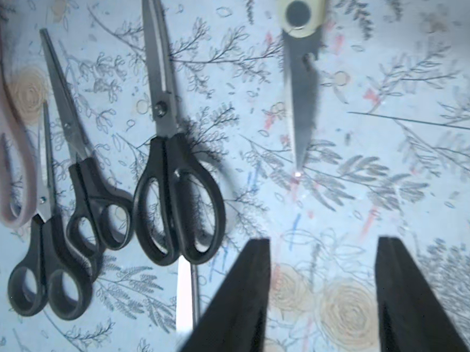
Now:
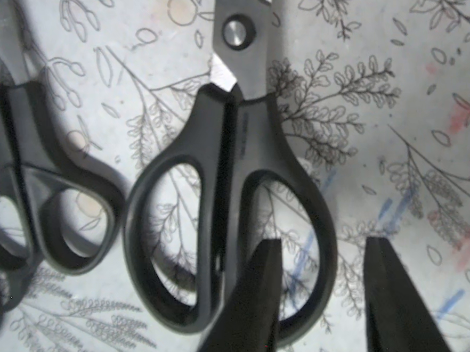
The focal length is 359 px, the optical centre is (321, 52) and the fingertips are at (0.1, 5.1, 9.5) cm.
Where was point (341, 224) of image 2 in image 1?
[230, 191]
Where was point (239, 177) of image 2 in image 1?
[172, 176]
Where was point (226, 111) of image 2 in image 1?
[162, 146]
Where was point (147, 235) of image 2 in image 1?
[147, 222]
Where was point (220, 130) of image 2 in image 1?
[162, 156]
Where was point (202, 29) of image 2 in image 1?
[151, 112]
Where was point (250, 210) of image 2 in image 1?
[184, 194]
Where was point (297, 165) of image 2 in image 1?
[197, 164]
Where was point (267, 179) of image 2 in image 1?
[186, 174]
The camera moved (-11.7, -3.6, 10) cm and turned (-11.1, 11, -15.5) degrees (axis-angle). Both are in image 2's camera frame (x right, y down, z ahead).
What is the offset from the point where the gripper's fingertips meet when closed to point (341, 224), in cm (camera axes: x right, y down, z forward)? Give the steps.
In image 1: (230, 191)
Lens distortion: small
With the camera's turn undone = (230, 191) rotated by (11.1, -11, 15.5) degrees = (133, 85)
Disparity in x = 133 - 341 = -208 px
Pixels from centre = 133 - 321 = -188 px
Depth = (focal length * move right - pixels from centre * move ahead) / disparity = (359 * (-11.7) - (-188) * 10) / (-208) = (-4200.3 - (-1880)) / (-208) = -2320.3 / (-208) = 11.2 cm
Right of the camera: about 0.6 cm
Down from the camera: about 5.0 cm
Offset = (right, down, depth) - fingertips = (0.6, 5.0, 11.2) - (0.1, 5.1, 9.5) = (0.5, -0.1, 1.7) cm
Is that point where the fingertips would close? no
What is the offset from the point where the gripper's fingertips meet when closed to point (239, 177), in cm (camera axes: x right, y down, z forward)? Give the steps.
In image 1: (172, 176)
Lens distortion: small
With the camera's turn undone = (172, 176) rotated by (11.1, -11, 15.5) degrees = (70, 56)
Disparity in x = 70 - 239 = -169 px
Pixels from centre = 70 - 321 = -251 px
Depth = (focal length * move right - pixels from centre * move ahead) / disparity = (359 * (-11.7) - (-251) * 10) / (-169) = (-4200.3 - (-2510)) / (-169) = -1690.3 / (-169) = 10.0 cm
Right of the camera: about -2.3 cm
Down from the camera: about 3.2 cm
Offset = (right, down, depth) - fingertips = (-2.3, 3.2, 10.0) - (0.1, 5.1, 9.5) = (-2.4, -1.9, 0.5) cm
Is that point where the fingertips would close? maybe
